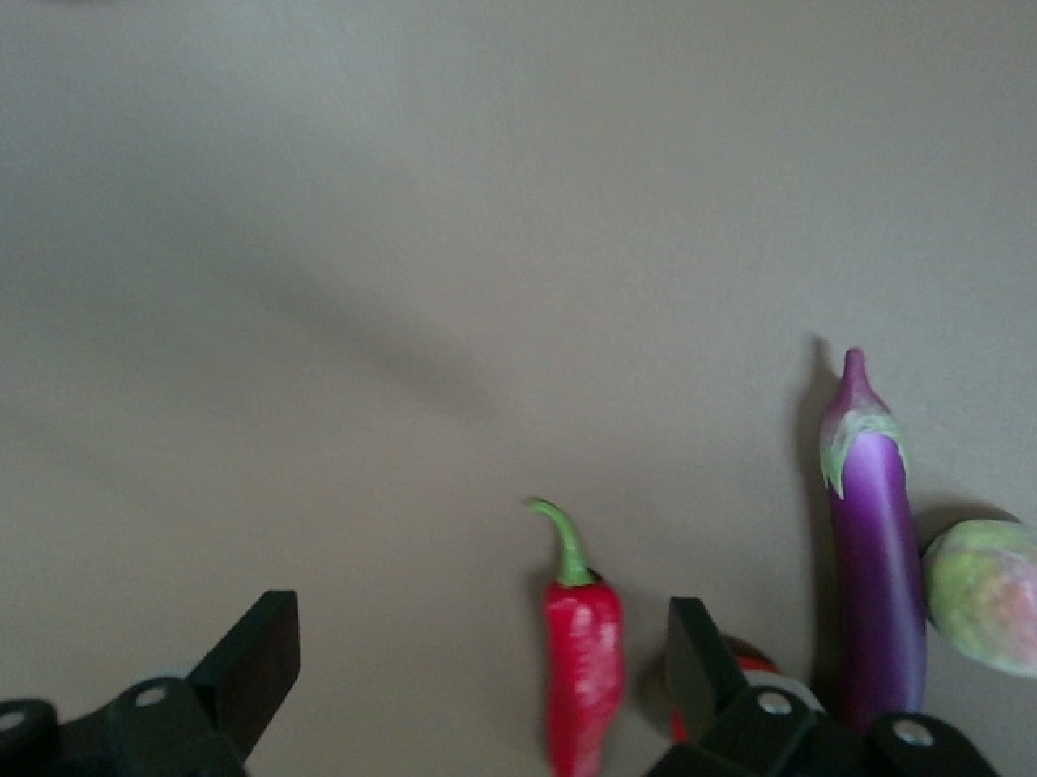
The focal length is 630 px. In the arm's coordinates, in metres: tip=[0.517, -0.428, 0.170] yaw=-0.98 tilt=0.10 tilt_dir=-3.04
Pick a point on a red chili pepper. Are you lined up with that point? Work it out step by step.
Red chili pepper: at (585, 614)
Going straight down, the gripper lands at: (520, 452)
Gap right in the picture ≈ 0.033 m
Gap up in the picture ≈ -0.078 m
Picture right, in the arm's axes = (cos(yaw), sin(yaw)) = (cos(-0.98), sin(-0.98)) = (0.557, -0.830)
Picture up, in the arm's axes = (-sin(yaw), cos(yaw)) = (0.830, 0.557)
Move = gap right * picture right + gap up * picture up = 0.033 * (0.557, -0.830) + (-0.078) * (0.830, 0.557) = (-0.046, -0.071) m
New position = tip + move = (0.517, -0.428) + (-0.046, -0.071) = (0.471, -0.499) m
Length of the move = sqrt((-0.046)^2 + (-0.071)^2) = 0.085 m
Lined up (within 0.02 m)? 0.085 >= 0.02, so no
